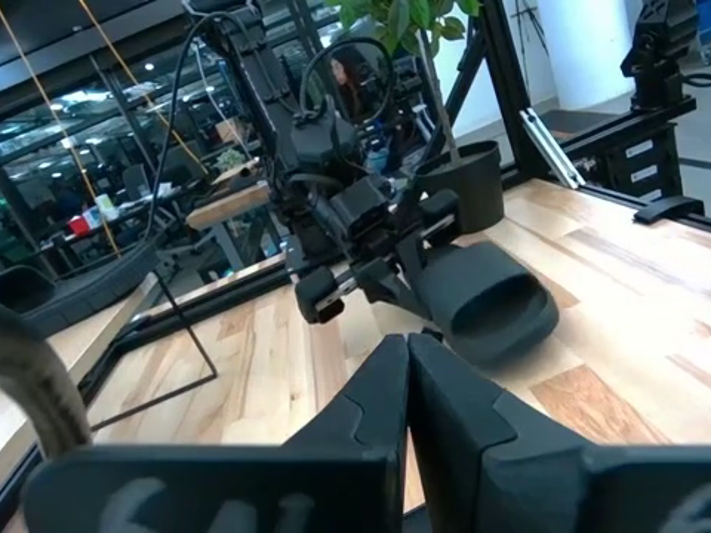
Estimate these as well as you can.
**Question:** Let me know the depth of the spot at x=184, y=404. (in metres) Answer in JSON.
**Answer:** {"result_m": 0.54}

**Question:** From the camera's point of view, is the spot at x=628, y=366 or the spot at x=18, y=120 farther away? Answer in JSON.
**Answer:** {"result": "spot at x=18, y=120"}

**Question:** Given the spot at x=239, y=218 and the spot at x=57, y=28, return the one closer to the camera. Answer in JSON.
**Answer:** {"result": "spot at x=239, y=218"}

**Question:** How far is it from the spot at x=57, y=28 over to the spot at x=628, y=366, in metres? Answer in JSON.
**Answer:** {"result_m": 4.85}

**Question:** Can you tell how far the spot at x=108, y=160 is from the camera, in metres? Answer in JSON.
**Answer:** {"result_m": 4.09}

**Question:** Roughly how far is the spot at x=239, y=218 from the spot at x=184, y=404 in the actual scene, in metres? Answer in JSON.
**Answer:** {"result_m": 1.94}

**Question:** Tell me how far into the scene the spot at x=424, y=444 sits, measured from the camera. (in metres) Answer in JSON.
**Answer:** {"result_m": 0.08}

**Question:** I want to know how far the spot at x=424, y=444 is from the spot at x=18, y=120. (in metres) Answer in JSON.
**Answer:** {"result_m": 4.92}

